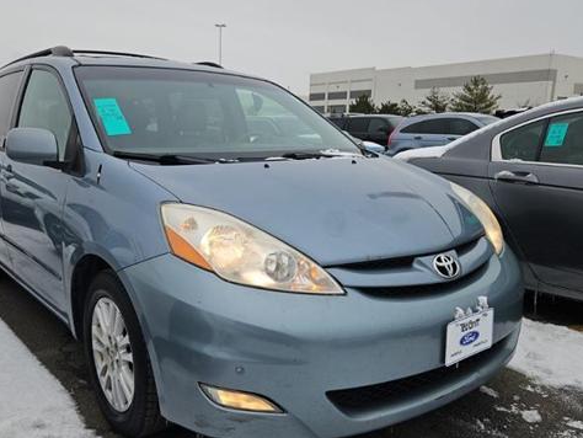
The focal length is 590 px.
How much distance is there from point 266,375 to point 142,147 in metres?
1.25

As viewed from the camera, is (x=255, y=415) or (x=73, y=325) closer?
(x=255, y=415)

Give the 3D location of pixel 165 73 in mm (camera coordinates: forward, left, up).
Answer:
(3186, 688, 793)

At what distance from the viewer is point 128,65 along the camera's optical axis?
3118 millimetres

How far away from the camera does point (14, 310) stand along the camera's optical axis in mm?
3880

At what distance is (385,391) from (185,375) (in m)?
0.69

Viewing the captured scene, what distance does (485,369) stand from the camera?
2.28m

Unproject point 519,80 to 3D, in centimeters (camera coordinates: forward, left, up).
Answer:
(6997, -2613, 1585)

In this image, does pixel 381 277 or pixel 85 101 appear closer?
pixel 381 277

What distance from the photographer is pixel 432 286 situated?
2.07 meters

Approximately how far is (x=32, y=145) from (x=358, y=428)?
1.83 meters

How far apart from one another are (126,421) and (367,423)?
0.96 m

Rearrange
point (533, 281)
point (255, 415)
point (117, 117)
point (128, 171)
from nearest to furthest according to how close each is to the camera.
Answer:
point (255, 415), point (128, 171), point (117, 117), point (533, 281)

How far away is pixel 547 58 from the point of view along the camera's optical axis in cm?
6774

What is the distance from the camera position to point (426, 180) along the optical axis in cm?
278

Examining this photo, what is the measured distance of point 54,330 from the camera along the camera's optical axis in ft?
11.6

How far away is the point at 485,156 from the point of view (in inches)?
164

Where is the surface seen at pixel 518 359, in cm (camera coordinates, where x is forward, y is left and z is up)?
(331, -125, -78)

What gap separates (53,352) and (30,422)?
0.81 metres

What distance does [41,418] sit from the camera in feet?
8.06

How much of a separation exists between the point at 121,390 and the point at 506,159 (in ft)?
9.74

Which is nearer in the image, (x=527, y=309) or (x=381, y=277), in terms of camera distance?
(x=381, y=277)

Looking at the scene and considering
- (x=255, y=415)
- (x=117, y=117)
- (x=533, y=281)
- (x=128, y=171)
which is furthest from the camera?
(x=533, y=281)
